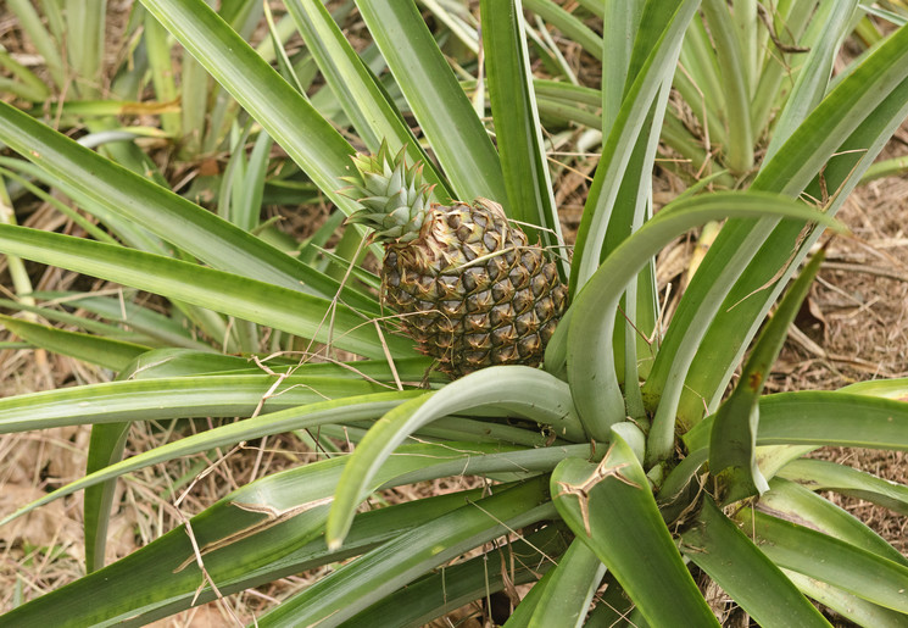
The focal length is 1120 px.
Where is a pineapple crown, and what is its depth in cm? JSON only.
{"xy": [389, 195], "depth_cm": 85.0}
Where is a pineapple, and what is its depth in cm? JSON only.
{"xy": [456, 270], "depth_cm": 85.4}
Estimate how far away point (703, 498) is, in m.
0.909
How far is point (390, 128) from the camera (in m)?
1.004
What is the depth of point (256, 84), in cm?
96.9
